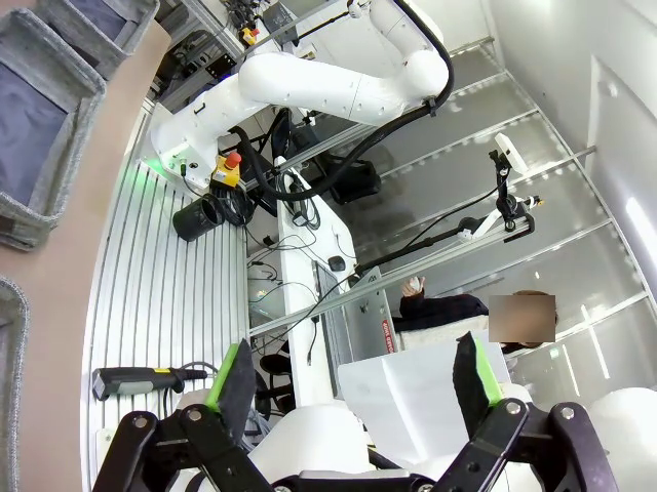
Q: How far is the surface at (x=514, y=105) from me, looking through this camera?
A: 2958 millimetres
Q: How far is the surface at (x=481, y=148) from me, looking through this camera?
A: 2938 millimetres
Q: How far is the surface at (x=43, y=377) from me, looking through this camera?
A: 305 millimetres
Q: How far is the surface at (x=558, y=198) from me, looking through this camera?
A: 2532 millimetres
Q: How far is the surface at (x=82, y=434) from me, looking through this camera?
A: 427 millimetres
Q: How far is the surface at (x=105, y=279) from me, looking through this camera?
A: 591 millimetres
